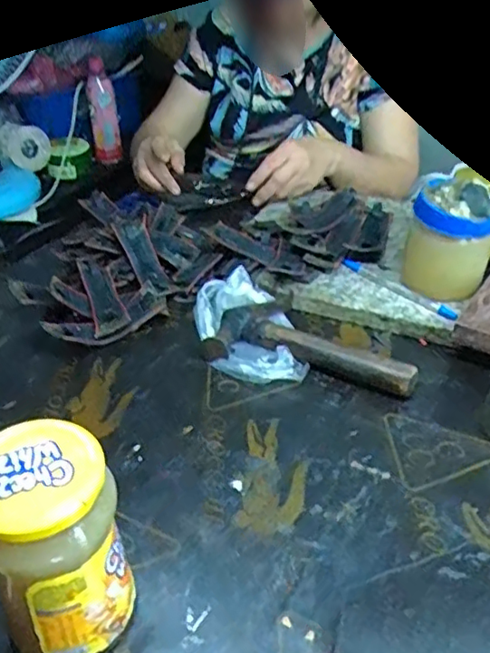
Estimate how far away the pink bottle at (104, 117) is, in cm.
126.0
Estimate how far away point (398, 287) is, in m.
0.599
